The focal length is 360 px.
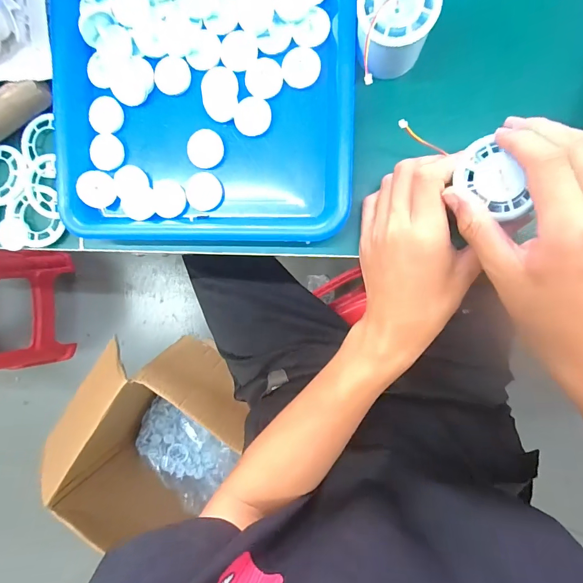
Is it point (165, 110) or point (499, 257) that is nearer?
point (499, 257)

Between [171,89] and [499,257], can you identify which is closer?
[499,257]

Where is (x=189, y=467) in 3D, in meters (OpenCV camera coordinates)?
(-0.289, 0.498, 1.016)

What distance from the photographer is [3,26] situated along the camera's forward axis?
30.3 centimetres

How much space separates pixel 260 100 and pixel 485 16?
7.92 inches

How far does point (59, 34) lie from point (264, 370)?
1.393 ft

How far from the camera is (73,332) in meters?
1.153

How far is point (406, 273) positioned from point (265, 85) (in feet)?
0.643

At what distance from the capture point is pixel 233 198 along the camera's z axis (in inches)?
12.74

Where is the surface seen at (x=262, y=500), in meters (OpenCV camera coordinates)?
(-0.027, 0.188, 0.324)

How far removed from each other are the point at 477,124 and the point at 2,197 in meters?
0.431

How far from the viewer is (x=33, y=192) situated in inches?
13.24

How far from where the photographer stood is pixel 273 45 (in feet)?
0.987

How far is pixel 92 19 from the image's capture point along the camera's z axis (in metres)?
0.305

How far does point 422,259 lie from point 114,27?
32.1 centimetres

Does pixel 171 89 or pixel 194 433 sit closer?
pixel 171 89

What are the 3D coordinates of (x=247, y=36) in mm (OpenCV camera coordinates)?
(-36, -212, 302)

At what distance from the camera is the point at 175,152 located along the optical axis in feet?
1.050

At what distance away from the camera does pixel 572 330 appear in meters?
0.207

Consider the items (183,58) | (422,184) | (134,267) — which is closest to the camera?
(422,184)

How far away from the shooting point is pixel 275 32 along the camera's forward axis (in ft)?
0.982

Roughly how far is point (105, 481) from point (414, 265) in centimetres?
97.5

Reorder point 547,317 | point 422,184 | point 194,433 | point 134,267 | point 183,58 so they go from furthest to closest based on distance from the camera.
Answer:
point 134,267, point 194,433, point 183,58, point 422,184, point 547,317
